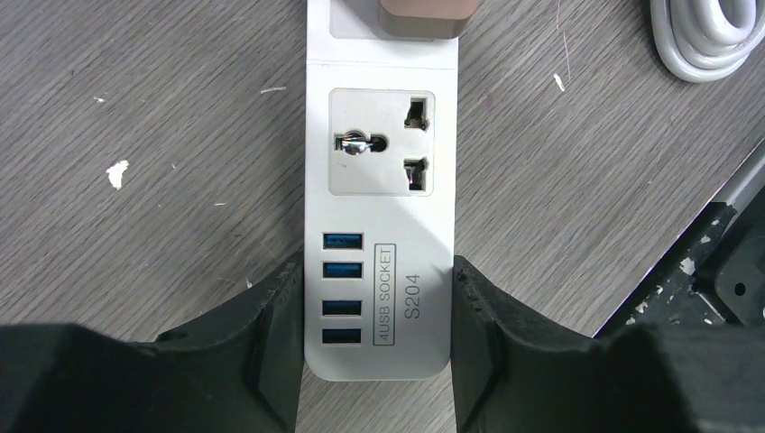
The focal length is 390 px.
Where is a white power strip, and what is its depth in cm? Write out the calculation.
Location: (381, 78)
Edge pixels: (305, 189), (454, 192)
Size in the image = sqrt((454 - 305)^2 + (192 - 189)^2) = 149 px
Physical size: about 4.7 cm
Distance = focal length * physical size / size in the image = 390 * 4.7 / 149 = 12.3 cm
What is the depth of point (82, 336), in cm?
4.1
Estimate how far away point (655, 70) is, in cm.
18.2
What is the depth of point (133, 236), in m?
0.143
